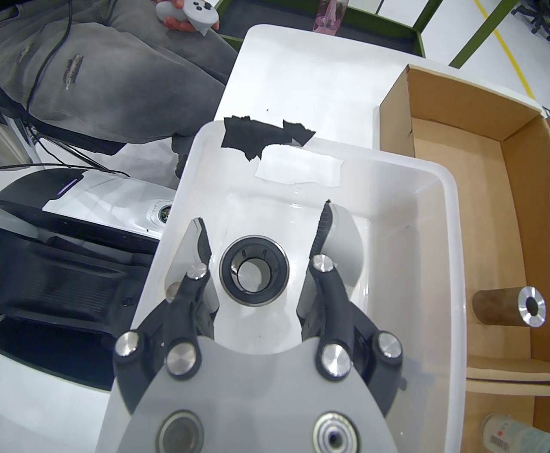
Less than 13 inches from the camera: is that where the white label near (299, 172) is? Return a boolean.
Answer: true
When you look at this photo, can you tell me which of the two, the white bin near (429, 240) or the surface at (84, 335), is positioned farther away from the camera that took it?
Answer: surface at (84, 335)
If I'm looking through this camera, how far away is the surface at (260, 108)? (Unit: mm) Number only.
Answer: 289
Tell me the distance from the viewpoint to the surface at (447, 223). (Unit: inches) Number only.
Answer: 5.5
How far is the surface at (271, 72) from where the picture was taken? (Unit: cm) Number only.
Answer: 31.2
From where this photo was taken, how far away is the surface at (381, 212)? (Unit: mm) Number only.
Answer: 221
